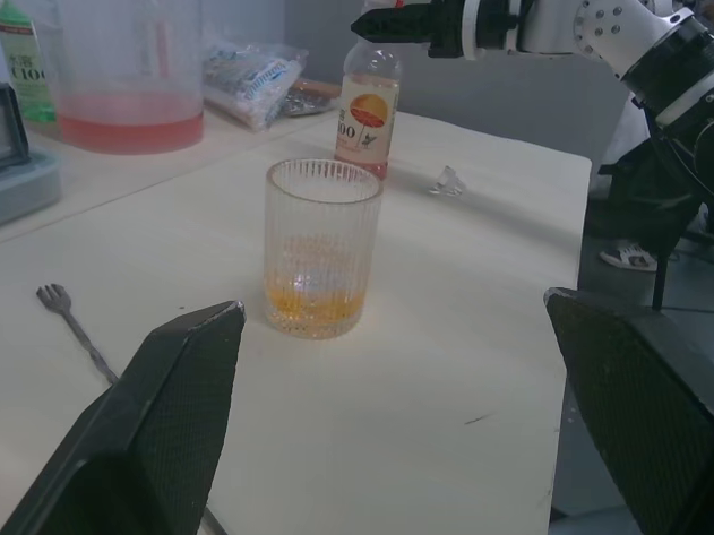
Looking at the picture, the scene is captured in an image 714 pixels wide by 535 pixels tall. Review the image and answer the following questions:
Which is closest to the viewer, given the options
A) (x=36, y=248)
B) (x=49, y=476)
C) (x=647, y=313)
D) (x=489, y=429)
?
(x=49, y=476)

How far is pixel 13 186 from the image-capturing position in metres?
0.33

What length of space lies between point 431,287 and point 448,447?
14.3 centimetres

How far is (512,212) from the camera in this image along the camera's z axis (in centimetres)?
48.9

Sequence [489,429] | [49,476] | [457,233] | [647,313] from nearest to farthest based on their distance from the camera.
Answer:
1. [49,476]
2. [647,313]
3. [489,429]
4. [457,233]

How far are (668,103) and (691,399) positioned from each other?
0.37 meters

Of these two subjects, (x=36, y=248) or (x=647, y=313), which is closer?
(x=647, y=313)

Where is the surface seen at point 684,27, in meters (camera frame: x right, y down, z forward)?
(0.239, -0.175, 0.323)

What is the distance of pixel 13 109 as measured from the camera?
33.5cm

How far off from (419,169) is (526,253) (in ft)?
0.64

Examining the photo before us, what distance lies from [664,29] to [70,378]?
0.46 meters

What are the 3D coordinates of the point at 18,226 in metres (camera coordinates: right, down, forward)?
(-0.262, -0.032, 0.342)

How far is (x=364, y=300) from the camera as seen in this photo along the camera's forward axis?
12.76 inches

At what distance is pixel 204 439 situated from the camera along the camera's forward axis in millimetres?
74

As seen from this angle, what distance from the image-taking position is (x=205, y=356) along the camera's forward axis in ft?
0.25

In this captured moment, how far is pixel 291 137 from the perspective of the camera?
0.60 meters

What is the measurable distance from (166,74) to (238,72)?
0.19 meters

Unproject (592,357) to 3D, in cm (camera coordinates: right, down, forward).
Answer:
(4.4, 1.7, 8.4)

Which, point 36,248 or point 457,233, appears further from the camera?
point 457,233

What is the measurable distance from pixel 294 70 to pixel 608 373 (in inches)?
24.02

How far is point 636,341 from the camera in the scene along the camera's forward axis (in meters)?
0.07

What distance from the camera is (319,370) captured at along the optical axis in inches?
10.31

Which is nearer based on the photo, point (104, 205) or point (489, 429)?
point (489, 429)
